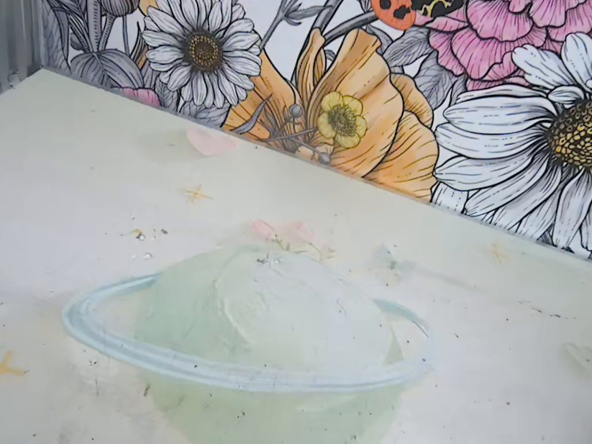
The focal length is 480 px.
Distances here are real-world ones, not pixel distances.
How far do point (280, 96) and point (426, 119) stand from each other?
169 millimetres

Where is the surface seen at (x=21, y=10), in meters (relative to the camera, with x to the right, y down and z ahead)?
(-0.281, -0.200, 0.550)

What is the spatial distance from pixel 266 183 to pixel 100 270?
197 mm

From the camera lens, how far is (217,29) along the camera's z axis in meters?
0.552

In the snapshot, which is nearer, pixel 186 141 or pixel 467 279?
pixel 467 279

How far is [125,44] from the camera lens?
1.891 feet

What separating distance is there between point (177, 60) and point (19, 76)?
17.3 cm

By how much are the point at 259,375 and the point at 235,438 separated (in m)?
0.048

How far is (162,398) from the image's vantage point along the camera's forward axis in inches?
11.41

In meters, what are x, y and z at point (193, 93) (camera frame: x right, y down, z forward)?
(-0.116, -0.135, 0.592)

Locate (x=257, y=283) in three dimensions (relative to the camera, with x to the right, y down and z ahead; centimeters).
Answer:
(-3.0, 4.8, 38.8)

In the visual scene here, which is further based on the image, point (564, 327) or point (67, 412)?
point (564, 327)

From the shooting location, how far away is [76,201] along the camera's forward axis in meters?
0.408

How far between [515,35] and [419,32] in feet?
0.321

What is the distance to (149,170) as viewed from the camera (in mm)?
465

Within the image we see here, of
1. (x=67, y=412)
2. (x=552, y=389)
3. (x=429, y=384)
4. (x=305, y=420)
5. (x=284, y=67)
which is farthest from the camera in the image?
(x=284, y=67)

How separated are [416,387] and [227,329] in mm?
145

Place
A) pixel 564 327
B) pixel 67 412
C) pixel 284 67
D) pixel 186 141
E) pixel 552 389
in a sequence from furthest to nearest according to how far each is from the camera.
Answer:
pixel 284 67 → pixel 186 141 → pixel 564 327 → pixel 552 389 → pixel 67 412

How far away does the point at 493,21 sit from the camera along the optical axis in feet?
1.645

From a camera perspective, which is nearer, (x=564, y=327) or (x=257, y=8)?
(x=564, y=327)

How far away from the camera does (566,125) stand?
1.769 ft

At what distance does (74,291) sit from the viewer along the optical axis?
33.6cm

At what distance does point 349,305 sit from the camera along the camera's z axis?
1.310ft
